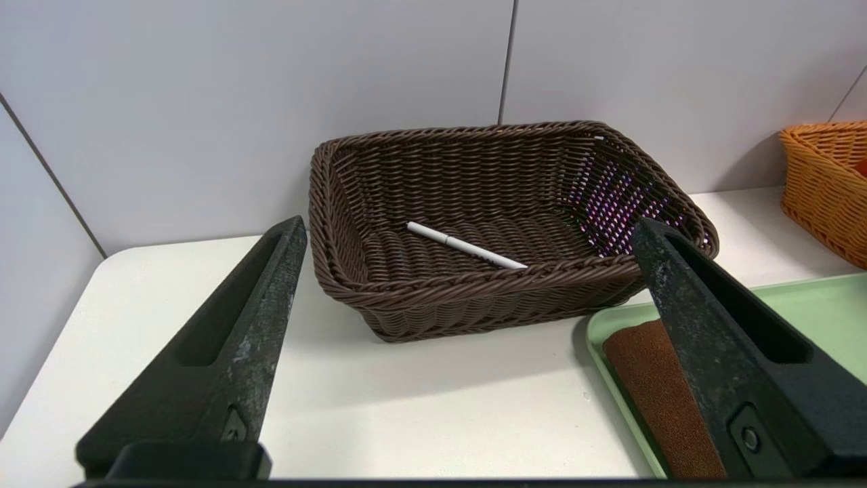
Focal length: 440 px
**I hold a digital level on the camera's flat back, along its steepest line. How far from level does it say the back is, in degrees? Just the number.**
49

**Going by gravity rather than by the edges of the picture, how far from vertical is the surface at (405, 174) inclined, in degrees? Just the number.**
8

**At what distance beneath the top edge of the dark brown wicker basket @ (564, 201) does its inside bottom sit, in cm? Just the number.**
9.5

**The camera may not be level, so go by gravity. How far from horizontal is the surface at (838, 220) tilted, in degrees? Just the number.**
72

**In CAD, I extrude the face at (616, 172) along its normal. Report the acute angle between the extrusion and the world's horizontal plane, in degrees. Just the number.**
10

